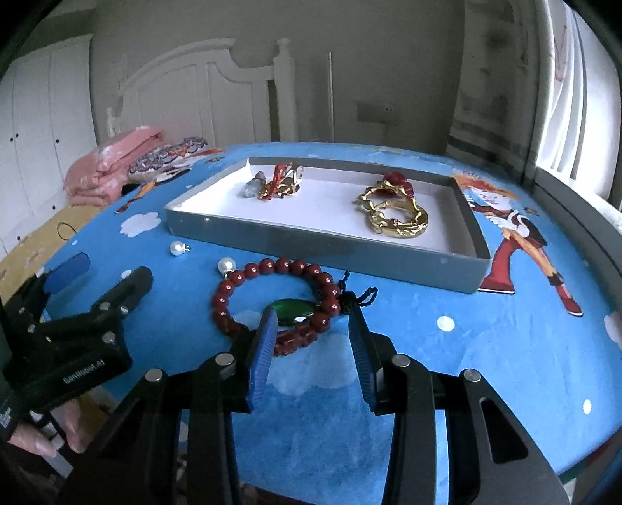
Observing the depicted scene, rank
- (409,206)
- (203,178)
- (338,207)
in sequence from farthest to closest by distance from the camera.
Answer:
1. (203,178)
2. (338,207)
3. (409,206)

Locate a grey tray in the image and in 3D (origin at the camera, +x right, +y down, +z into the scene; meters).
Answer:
[311, 249], at (-0.001, -0.005, 0.173)

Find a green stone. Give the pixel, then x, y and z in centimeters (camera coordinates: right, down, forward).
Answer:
[294,311], at (-1.1, 3.3, 14.2)

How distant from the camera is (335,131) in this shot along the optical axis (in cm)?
92.0

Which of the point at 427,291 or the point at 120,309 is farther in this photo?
the point at 427,291

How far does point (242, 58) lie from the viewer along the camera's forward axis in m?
0.79

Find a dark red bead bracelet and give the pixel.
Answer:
(272,268)

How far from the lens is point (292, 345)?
0.12 meters

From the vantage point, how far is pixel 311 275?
16.5cm

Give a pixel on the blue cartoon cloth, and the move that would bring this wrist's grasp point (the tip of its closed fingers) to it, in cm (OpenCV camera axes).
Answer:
(505, 330), offset (13.3, 1.5, -0.9)

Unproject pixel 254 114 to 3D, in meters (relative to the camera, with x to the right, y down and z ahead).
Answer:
(-0.265, -0.651, 0.936)

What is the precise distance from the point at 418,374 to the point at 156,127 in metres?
1.59

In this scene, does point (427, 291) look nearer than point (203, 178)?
Yes

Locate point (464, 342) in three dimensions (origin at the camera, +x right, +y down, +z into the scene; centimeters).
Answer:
(9.4, 5.4, 12.0)

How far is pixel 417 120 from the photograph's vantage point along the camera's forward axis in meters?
0.80

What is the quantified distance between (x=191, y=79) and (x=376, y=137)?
98.1 cm

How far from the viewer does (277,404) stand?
0.10m

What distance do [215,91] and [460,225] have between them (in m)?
1.21

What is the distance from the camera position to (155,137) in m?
1.03

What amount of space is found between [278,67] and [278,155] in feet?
2.18

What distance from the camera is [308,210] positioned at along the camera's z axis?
0.25 m
